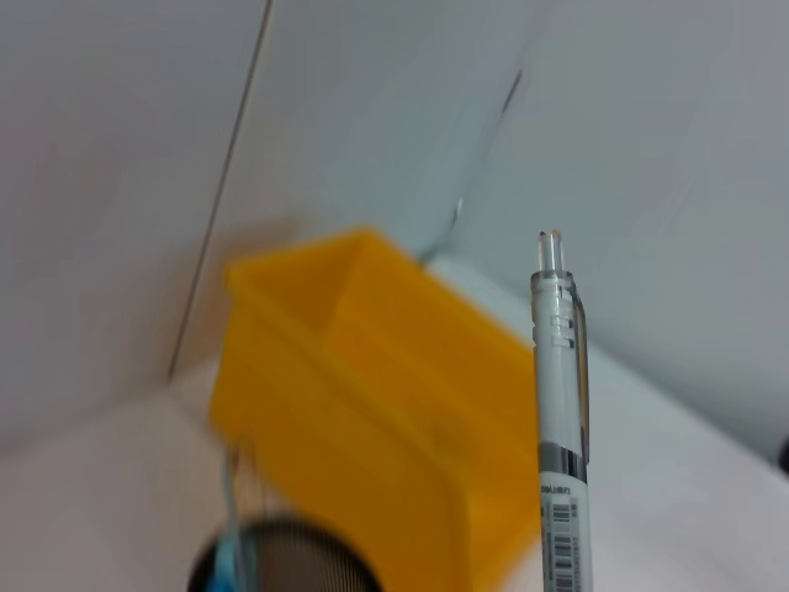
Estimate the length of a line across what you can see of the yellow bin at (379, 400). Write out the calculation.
Actual span ≈ 16.8 cm
Opposite edges: (293, 503), (471, 308)
Span in the image = √((471 − 293)² + (503 − 308)²) = 264 px
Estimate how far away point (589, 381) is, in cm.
71.7
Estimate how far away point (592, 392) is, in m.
0.705
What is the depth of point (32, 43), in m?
0.305
